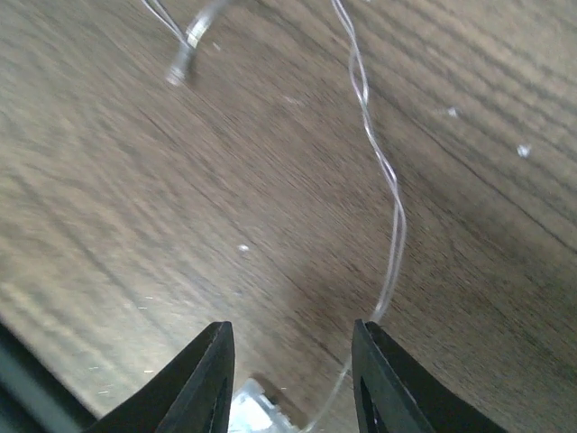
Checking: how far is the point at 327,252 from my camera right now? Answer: About 147 millimeters
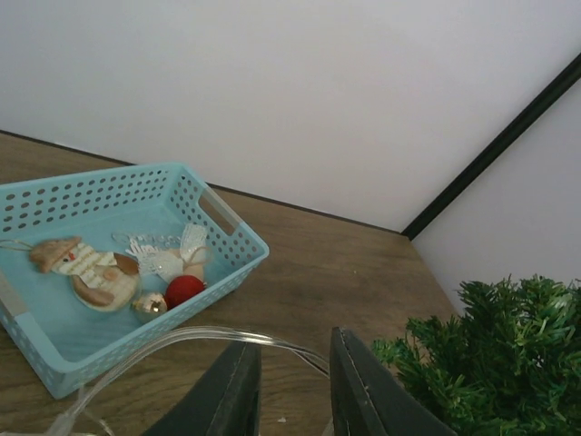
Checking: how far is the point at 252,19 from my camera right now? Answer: About 539 millimeters
